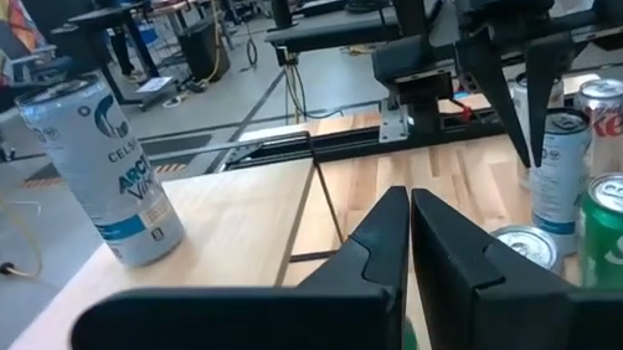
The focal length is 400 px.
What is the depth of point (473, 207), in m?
0.540
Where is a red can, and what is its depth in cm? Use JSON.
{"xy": [605, 101], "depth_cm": 48.9}
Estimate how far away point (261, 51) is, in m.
4.928
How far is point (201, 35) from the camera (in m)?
4.226
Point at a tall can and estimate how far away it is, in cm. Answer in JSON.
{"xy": [72, 113], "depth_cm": 27.7}
